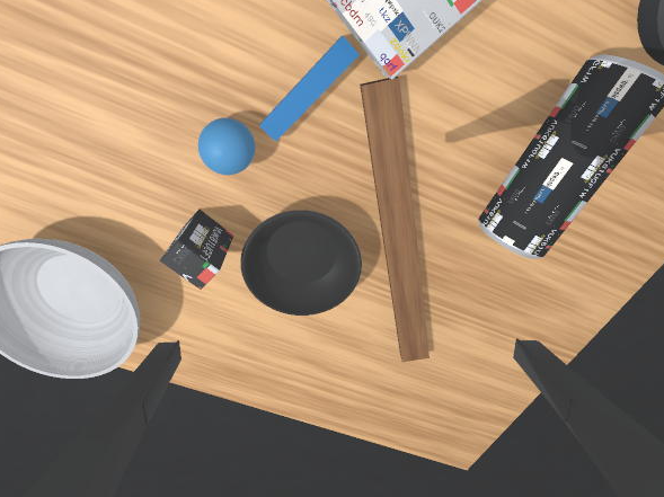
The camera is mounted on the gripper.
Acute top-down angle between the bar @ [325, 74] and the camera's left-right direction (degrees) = 44
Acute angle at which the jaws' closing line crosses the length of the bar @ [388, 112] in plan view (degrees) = 79
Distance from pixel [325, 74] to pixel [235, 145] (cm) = 7.7
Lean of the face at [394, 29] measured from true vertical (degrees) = 90
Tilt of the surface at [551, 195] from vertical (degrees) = 67
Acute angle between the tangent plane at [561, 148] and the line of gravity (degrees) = 40
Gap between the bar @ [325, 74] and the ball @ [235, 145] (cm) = 0.7
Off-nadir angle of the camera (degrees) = 29
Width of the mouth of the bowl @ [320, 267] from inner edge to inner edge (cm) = 9.3
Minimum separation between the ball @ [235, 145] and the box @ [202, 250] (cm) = 4.4
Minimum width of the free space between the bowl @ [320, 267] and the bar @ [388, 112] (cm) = 2.5
